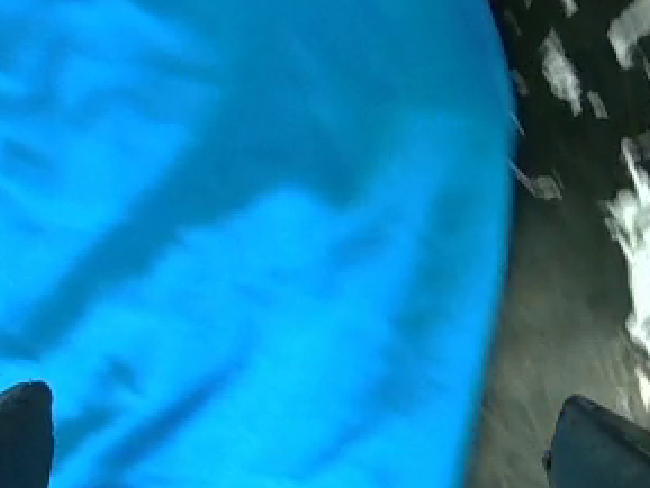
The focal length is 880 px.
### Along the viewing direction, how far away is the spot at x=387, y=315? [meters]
About 0.226 meters.

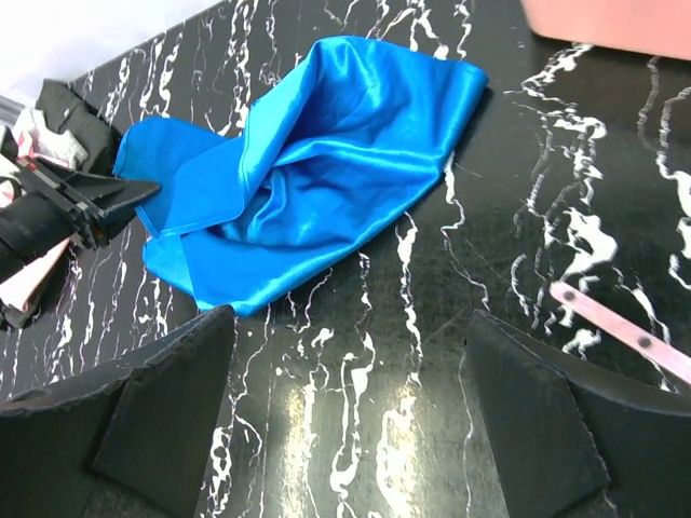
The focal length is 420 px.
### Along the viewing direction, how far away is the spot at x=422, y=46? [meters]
About 0.360 meters.

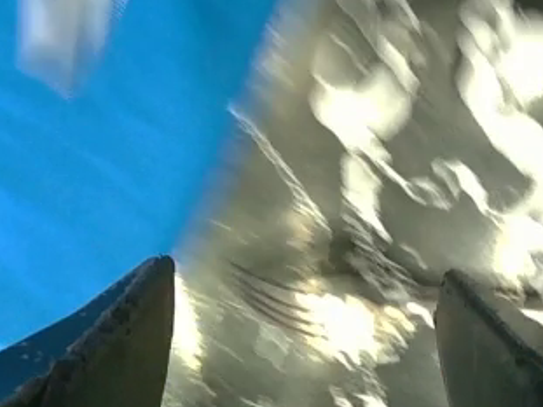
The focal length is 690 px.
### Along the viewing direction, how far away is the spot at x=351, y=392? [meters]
About 0.271 meters.

